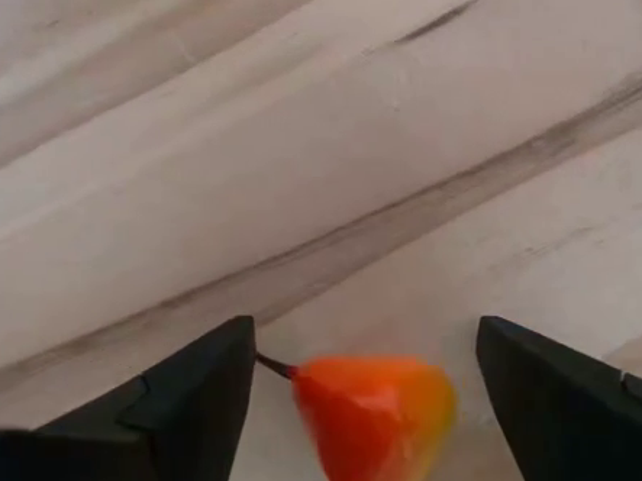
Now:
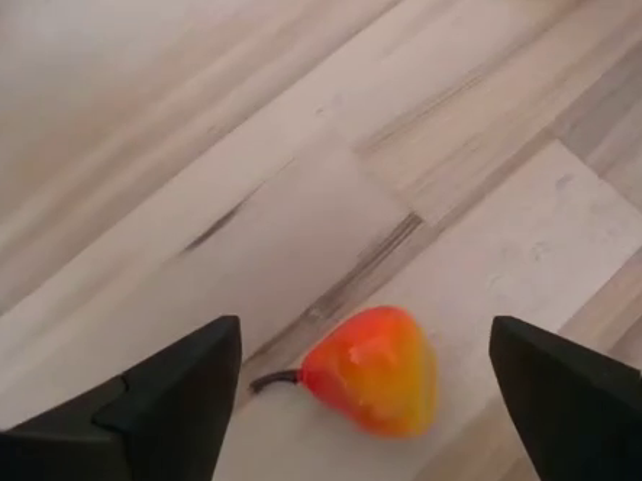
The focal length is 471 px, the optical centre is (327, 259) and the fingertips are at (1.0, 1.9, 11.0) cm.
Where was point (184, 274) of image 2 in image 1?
[376, 80]
